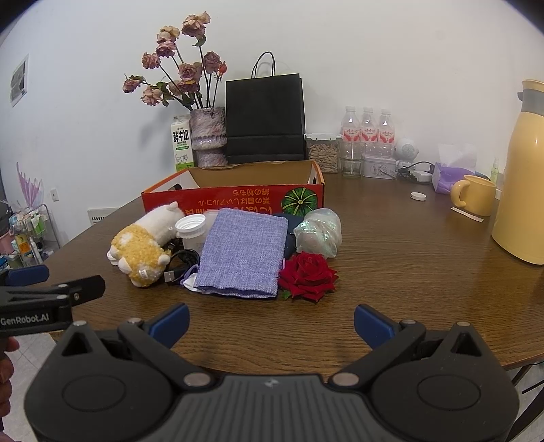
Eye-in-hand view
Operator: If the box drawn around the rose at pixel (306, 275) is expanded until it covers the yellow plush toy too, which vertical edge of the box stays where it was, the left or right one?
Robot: right
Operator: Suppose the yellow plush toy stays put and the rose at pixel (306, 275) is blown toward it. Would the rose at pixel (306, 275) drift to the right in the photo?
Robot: no
